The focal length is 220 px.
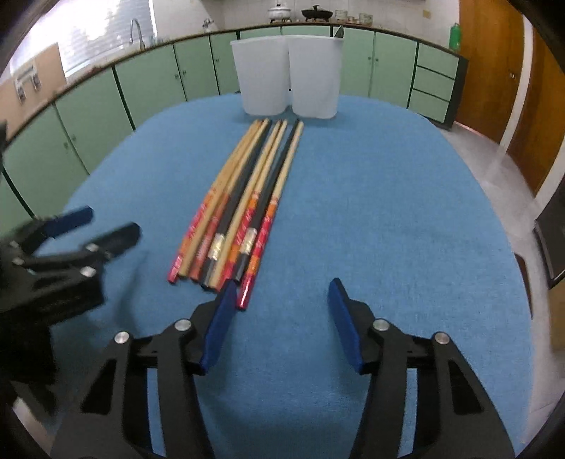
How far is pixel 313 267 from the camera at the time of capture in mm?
135

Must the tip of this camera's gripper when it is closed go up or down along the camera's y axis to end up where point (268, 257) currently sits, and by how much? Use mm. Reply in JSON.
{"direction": "up", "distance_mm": 19}

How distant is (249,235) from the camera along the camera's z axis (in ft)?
0.484

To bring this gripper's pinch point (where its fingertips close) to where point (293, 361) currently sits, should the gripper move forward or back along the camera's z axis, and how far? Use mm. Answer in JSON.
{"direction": "back", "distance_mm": 29}

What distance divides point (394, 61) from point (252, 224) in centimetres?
196.3

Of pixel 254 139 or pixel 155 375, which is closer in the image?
pixel 155 375

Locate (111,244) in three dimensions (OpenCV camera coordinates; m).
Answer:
(-0.101, 0.008, 0.097)

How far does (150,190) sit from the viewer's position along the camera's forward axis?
0.643 ft

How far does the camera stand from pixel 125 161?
0.824 feet

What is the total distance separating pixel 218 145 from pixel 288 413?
0.867 feet

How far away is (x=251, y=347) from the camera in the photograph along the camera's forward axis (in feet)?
0.346

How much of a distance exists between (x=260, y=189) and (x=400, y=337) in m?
0.150

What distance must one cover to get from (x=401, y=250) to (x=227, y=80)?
7.178 ft

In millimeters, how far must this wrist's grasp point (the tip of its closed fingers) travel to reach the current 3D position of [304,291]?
12

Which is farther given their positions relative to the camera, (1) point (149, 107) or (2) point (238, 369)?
(1) point (149, 107)

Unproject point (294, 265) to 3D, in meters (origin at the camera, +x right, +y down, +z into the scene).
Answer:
(0.007, 0.022, 0.137)

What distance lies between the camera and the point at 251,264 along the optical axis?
5.31 inches

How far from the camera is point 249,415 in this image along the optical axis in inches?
3.19

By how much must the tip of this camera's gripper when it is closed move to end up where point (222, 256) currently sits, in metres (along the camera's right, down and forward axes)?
(-0.041, -0.020, 0.009)

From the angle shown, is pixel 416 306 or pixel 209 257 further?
pixel 209 257

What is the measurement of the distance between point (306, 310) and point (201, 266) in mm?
74

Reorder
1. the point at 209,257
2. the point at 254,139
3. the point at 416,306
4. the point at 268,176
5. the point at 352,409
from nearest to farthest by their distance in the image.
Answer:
1. the point at 352,409
2. the point at 416,306
3. the point at 209,257
4. the point at 268,176
5. the point at 254,139

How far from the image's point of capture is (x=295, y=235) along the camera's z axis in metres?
0.151

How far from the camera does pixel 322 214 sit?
16.2 cm

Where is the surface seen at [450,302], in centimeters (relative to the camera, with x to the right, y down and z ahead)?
(11.4, 4.9, 10.9)

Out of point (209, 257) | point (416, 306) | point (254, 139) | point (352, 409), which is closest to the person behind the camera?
point (352, 409)

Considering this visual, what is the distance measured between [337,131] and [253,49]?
0.157m
